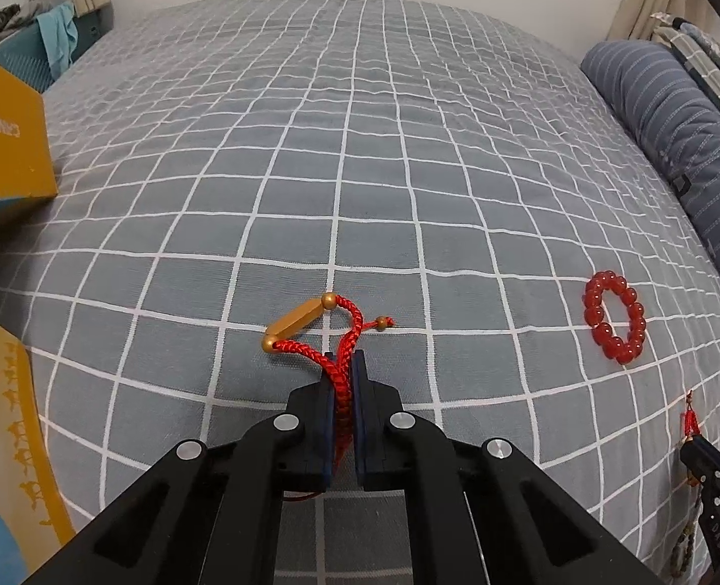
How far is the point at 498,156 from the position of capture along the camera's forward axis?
0.253m

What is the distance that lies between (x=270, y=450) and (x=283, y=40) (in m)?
0.588

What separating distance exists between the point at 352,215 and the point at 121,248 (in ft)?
0.481

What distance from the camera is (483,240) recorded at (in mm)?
185

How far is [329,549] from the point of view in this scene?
88 millimetres

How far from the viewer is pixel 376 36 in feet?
1.418

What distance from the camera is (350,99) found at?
10.92 inches

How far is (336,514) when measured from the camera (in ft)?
0.319

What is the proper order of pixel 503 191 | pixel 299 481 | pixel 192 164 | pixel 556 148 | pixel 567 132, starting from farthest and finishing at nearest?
pixel 567 132
pixel 556 148
pixel 503 191
pixel 192 164
pixel 299 481

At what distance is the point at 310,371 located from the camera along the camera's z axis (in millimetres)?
129

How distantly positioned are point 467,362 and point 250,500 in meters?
0.116

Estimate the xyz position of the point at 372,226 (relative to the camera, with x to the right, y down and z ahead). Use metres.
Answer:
(0.007, -0.039, 0.178)

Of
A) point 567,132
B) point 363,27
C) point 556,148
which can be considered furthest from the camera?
point 363,27

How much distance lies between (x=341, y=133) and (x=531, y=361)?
21.8 cm

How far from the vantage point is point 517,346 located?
146 millimetres

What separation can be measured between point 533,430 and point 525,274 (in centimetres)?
9.6

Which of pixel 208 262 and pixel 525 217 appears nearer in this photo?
pixel 208 262

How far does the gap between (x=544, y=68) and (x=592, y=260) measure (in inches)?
25.11

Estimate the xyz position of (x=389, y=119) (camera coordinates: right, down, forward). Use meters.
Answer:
(0.030, -0.162, 0.260)

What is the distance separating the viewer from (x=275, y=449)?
0.063 m

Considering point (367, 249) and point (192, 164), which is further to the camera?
point (192, 164)

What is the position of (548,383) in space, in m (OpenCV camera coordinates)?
(0.098, 0.047, 0.135)

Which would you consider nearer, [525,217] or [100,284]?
[100,284]
